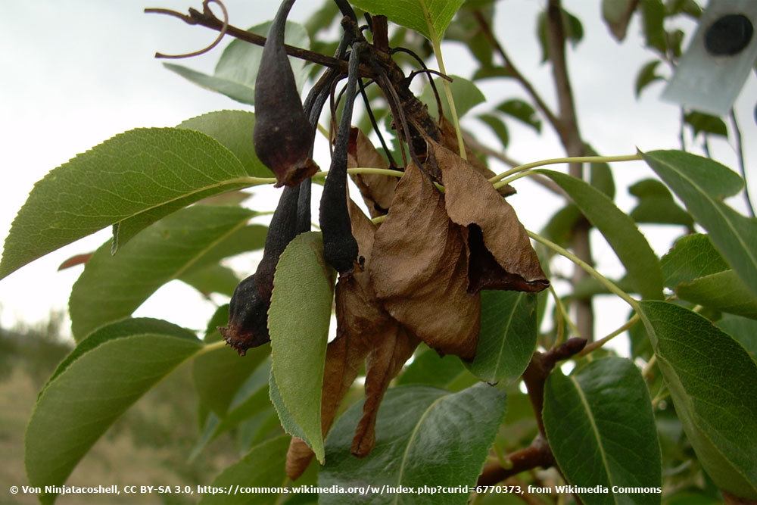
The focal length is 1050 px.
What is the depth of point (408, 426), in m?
0.33
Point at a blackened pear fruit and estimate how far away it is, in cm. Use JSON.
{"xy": [337, 189], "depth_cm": 26.3}
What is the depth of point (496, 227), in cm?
27.3
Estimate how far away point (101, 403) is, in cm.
35.5
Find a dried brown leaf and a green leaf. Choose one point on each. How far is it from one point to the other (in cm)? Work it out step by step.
Dried brown leaf: pixel (347, 338), depth: about 28.1 cm
Green leaf: pixel (302, 331), depth: about 25.7 cm
Offset in the image plane: about 1.1 cm
Depth offset = 28.1 - 25.7 = 2.4 cm
Distance = sqrt(offset in the image plane^2 + depth offset^2) = sqrt(1.1^2 + 2.4^2) = 2.6 cm
